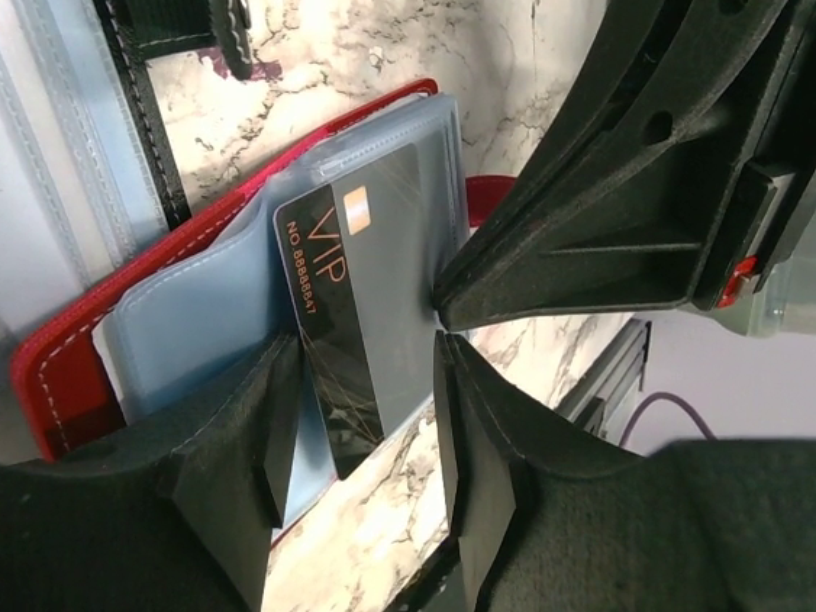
The red card holder seen at <63, 389> lies roughly 7.6 cm from the fingertips.
For the fingertips to be even with the dark grey credit card seen at <352, 238>, the arm must advance 2.0 cm.
The TCP must translate sideways to align with the dark grey credit card seen at <352, 238>, by 0.3 cm to the left.
